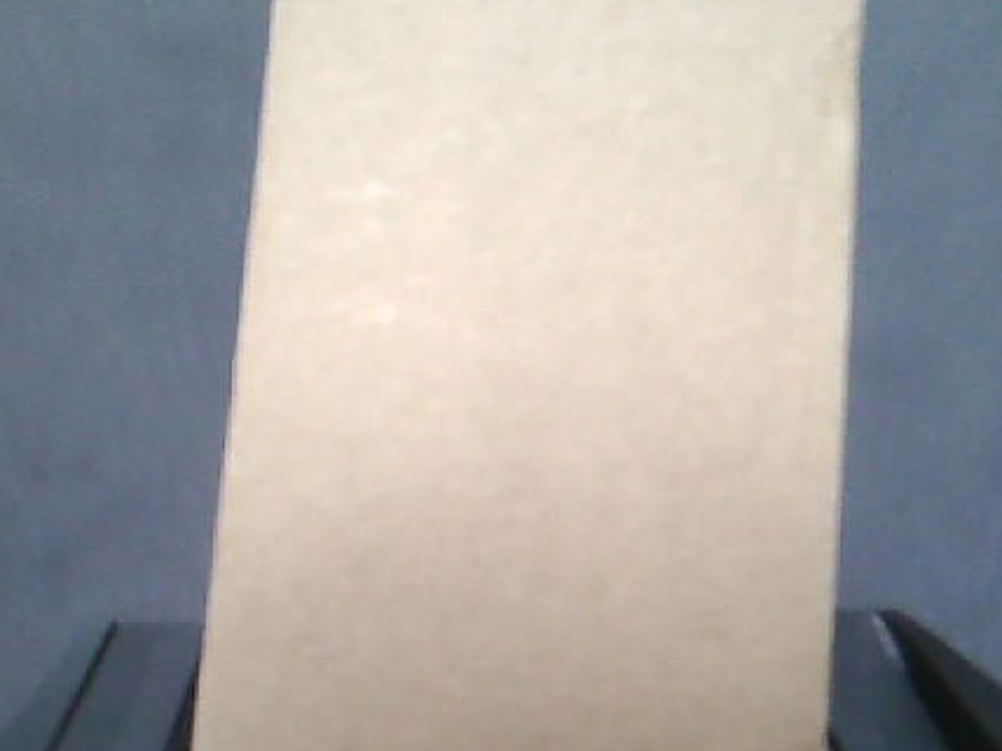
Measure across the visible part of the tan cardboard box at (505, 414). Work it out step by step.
Actual size ≈ 4.6 cm
Edges: (235, 400), (841, 432)
Size in the image = √((841 - 235)² + (432 - 400)²) = 607 px
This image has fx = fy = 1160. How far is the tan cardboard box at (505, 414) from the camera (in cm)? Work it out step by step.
Depth = focal length × actual size / size in the image = 1160 × 4.6 / 607 = 8.8 cm
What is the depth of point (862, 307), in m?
0.448
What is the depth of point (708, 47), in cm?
9.0
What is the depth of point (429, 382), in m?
0.087
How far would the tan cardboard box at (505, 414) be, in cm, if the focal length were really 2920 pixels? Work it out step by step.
Depth = focal length × actual size / size in the image = 2920 × 4.6 / 607 = 22.1 cm
